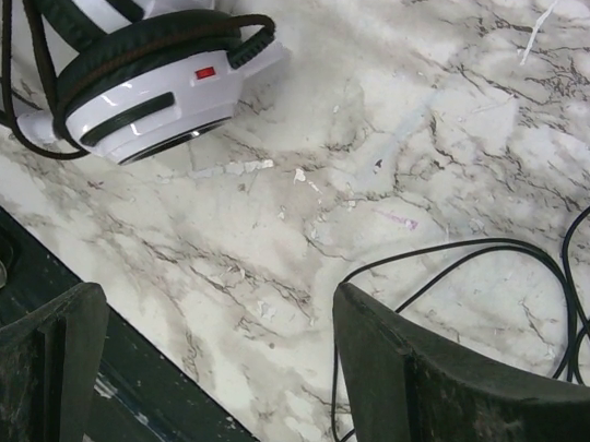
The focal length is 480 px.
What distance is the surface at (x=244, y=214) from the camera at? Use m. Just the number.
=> 0.31
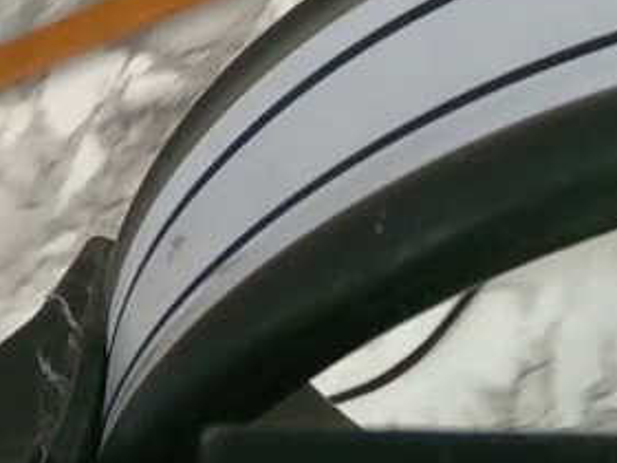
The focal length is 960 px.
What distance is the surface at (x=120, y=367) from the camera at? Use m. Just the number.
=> 0.09
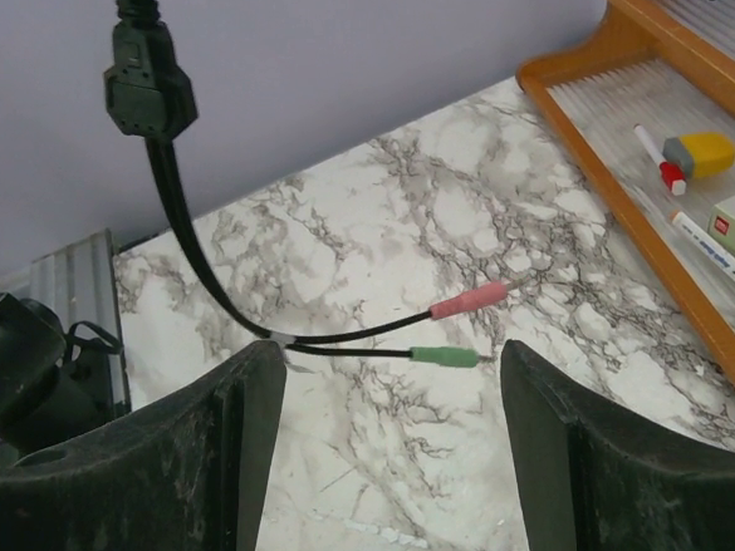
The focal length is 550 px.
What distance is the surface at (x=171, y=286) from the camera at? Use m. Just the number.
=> 0.59
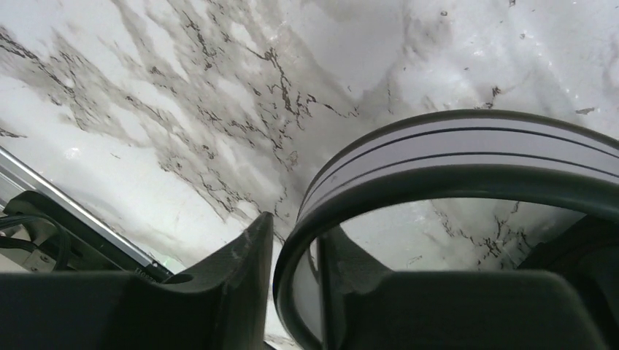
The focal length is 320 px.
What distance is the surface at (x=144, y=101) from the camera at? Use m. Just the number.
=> 0.15
